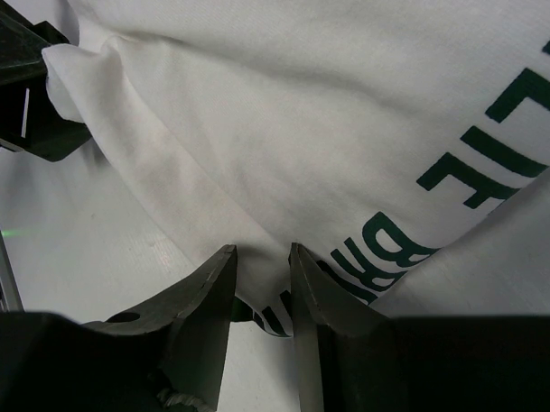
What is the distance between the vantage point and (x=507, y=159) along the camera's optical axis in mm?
87

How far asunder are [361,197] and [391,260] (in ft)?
0.075

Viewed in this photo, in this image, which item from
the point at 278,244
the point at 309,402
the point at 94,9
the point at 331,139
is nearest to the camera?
the point at 309,402

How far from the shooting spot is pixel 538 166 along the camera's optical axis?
8.5cm

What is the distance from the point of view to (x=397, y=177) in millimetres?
103

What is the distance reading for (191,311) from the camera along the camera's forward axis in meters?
0.078

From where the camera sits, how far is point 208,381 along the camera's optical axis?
0.093 meters

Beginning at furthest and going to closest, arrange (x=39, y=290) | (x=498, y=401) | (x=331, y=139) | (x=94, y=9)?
(x=39, y=290) > (x=94, y=9) > (x=331, y=139) > (x=498, y=401)

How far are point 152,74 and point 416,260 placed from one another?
136 millimetres

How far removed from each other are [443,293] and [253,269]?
75mm

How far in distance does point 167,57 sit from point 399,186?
0.374ft

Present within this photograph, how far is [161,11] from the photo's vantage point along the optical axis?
146 millimetres

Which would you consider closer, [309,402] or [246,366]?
[309,402]

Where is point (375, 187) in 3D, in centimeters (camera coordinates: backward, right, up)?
(-10.8, 3.1, 0.6)

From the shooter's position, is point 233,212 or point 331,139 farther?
point 233,212

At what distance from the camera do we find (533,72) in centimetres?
7.9

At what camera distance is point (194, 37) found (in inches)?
5.40

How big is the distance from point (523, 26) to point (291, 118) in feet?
0.221

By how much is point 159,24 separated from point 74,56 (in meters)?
0.051

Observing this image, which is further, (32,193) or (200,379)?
(32,193)

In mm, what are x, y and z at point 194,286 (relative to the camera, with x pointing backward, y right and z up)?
(-97, -22, -22)

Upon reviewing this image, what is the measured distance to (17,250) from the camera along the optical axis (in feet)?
1.326

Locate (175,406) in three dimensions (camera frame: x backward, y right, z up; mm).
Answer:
(-69, -20, -40)
